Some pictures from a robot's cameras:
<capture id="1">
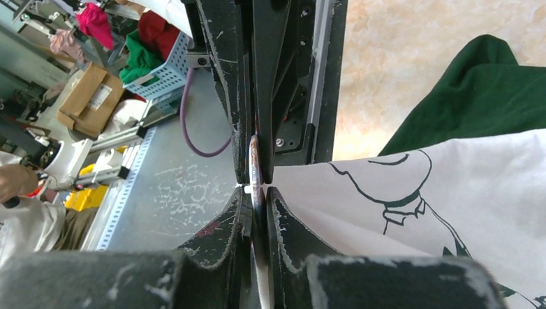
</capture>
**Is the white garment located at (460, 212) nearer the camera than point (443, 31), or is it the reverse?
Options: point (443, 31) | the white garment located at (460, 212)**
the white garment located at (460, 212)

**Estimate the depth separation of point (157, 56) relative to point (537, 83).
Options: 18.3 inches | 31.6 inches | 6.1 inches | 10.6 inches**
18.3 inches

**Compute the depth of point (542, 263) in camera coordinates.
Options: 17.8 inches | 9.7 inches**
9.7 inches

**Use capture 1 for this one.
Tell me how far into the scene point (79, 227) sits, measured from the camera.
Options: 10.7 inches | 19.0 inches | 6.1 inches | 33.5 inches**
33.5 inches

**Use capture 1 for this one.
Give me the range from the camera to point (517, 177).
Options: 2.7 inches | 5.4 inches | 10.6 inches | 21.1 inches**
10.6 inches

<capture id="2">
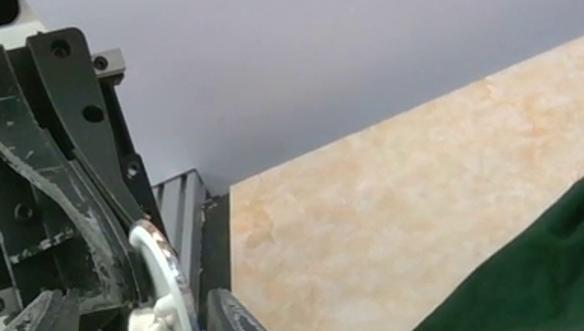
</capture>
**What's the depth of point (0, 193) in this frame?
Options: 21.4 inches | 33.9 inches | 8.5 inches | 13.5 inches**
8.5 inches

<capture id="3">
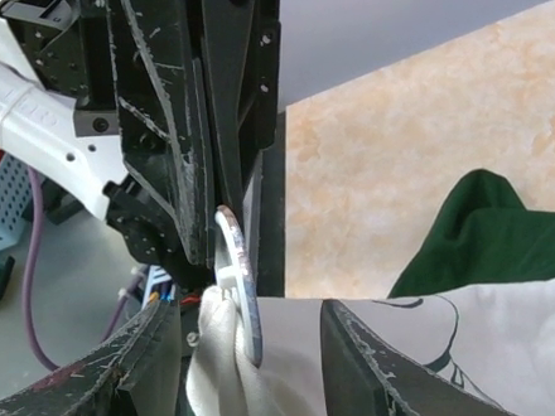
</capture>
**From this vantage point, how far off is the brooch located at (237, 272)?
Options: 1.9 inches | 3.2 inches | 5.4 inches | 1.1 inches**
5.4 inches

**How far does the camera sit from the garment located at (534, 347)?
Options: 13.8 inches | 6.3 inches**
13.8 inches

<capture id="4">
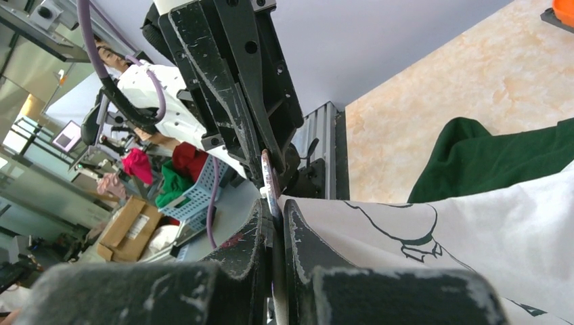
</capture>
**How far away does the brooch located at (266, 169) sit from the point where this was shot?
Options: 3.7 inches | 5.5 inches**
5.5 inches

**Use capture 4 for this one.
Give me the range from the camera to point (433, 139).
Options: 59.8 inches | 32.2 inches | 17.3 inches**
17.3 inches

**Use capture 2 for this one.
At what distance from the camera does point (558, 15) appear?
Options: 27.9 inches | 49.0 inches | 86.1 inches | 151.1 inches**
27.9 inches

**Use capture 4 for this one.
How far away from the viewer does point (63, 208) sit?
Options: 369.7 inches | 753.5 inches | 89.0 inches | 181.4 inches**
181.4 inches

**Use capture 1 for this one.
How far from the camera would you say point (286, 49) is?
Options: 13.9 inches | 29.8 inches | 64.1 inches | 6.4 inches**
6.4 inches

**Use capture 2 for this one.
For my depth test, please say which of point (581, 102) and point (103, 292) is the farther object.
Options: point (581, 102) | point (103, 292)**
point (581, 102)

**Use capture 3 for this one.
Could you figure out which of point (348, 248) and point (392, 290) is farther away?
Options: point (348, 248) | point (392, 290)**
point (348, 248)

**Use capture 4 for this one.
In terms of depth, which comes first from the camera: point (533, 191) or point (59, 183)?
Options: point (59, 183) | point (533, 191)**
point (533, 191)

